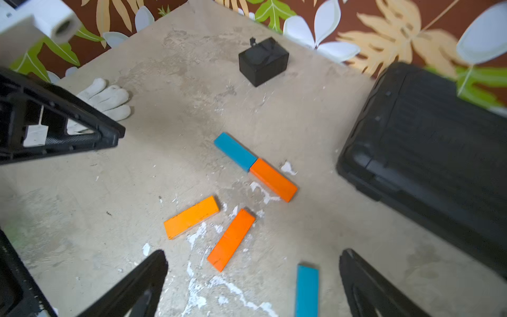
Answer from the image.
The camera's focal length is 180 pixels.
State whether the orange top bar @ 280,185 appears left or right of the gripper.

right

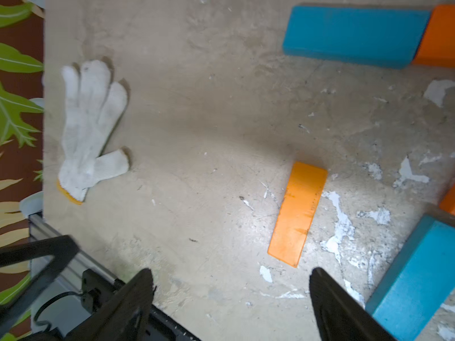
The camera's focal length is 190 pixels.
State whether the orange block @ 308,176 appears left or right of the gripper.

right

